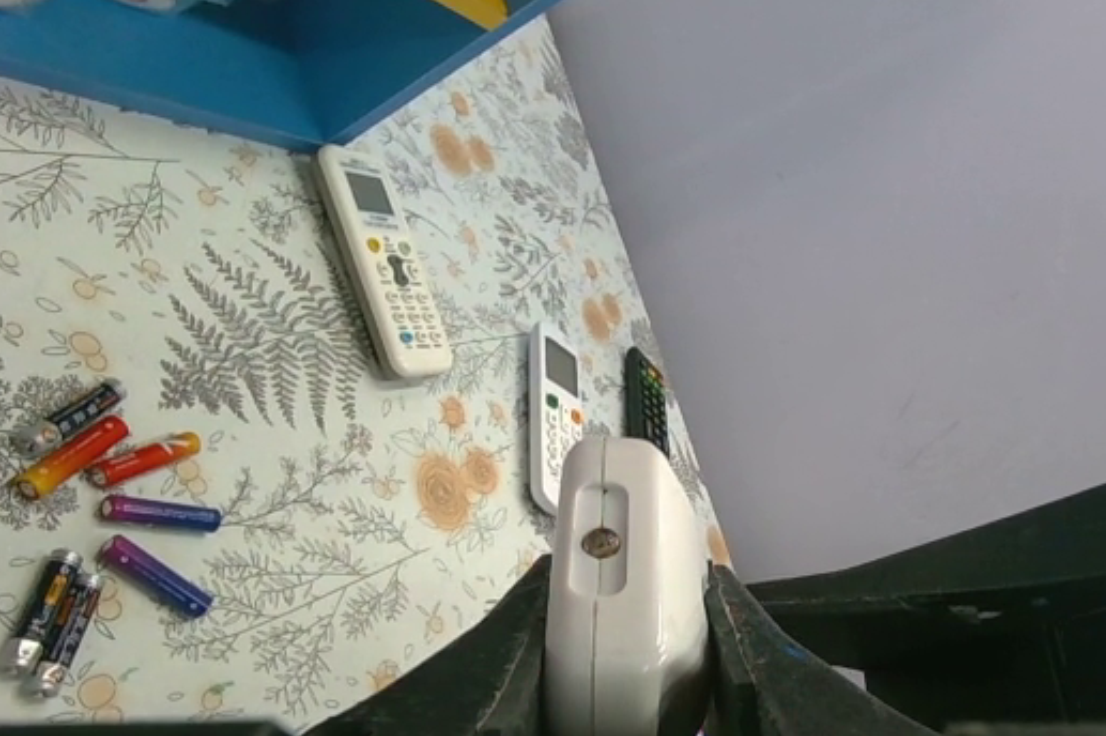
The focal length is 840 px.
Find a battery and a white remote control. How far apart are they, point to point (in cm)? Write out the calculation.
Battery: pixel (73, 416), depth ≈ 29.9 cm
White remote control: pixel (396, 302), depth ≈ 45.5 cm
Offset across the image ≈ 10.2 cm
Depth offset = 45.5 - 29.9 = 15.6 cm
Total distance = √(offset across the image² + depth offset²) = √(10.2² + 15.6²) = 18.6 cm
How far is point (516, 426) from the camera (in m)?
0.560
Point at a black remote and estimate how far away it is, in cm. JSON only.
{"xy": [644, 384], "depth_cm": 72.2}
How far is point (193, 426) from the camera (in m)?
0.351
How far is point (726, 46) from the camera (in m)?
0.792
